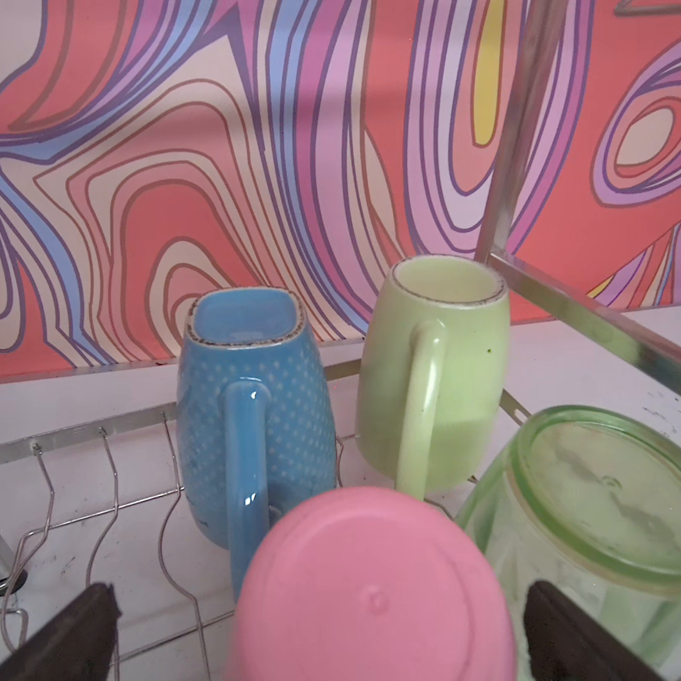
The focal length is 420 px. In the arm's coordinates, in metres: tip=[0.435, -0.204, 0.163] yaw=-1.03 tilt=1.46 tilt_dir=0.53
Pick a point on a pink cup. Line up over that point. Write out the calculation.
Pink cup: pixel (372, 654)
Going straight down, the gripper lands at: (316, 613)
Gap right in the image: about 0.011 m
Gap up in the image: about -0.011 m
Image right, in the arm's axes = (cos(yaw), sin(yaw)) = (cos(-1.03), sin(-1.03)) = (0.515, -0.857)
Image up, in the arm's axes = (-sin(yaw), cos(yaw)) = (0.857, 0.515)
Move = gap right * image right + gap up * image up = 0.011 * (0.515, -0.857) + (-0.011) * (0.857, 0.515) = (-0.004, -0.015) m
Goal = tip + move = (0.435, -0.204) + (-0.004, -0.015) = (0.431, -0.219) m
Length of the move = sqrt((-0.004)^2 + (-0.015)^2) = 0.016 m
Lined up before moving (within 0.02 m)? 0.016 < 0.02, so yes
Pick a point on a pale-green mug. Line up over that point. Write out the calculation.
Pale-green mug: pixel (435, 356)
Going straight down, the gripper lands at: (316, 613)
Gap right in the image: about 0.054 m
Gap up in the image: about 0.110 m
Image right, in the arm's axes = (cos(yaw), sin(yaw)) = (cos(-1.03), sin(-1.03)) = (0.515, -0.857)
Image up, in the arm's axes = (-sin(yaw), cos(yaw)) = (0.857, 0.515)
Move = gap right * image right + gap up * image up = 0.054 * (0.515, -0.857) + 0.110 * (0.857, 0.515) = (0.122, 0.010) m
Goal = tip + move = (0.435, -0.204) + (0.122, 0.010) = (0.557, -0.194) m
Length of the move = sqrt(0.122^2 + 0.010^2) = 0.122 m
Lined up before moving (within 0.02 m)? 0.122 >= 0.02, so no
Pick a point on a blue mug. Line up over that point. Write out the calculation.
Blue mug: pixel (255, 411)
Going straight down, the gripper lands at: (316, 613)
Gap right in the image: about -0.022 m
Gap up in the image: about 0.076 m
Image right, in the arm's axes = (cos(yaw), sin(yaw)) = (cos(-1.03), sin(-1.03)) = (0.515, -0.857)
Image up, in the arm's axes = (-sin(yaw), cos(yaw)) = (0.857, 0.515)
Move = gap right * image right + gap up * image up = -0.022 * (0.515, -0.857) + 0.076 * (0.857, 0.515) = (0.054, 0.058) m
Goal = tip + move = (0.435, -0.204) + (0.054, 0.058) = (0.489, -0.146) m
Length of the move = sqrt(0.054^2 + 0.058^2) = 0.079 m
Lined up before moving (within 0.02 m)? 0.079 >= 0.02, so no
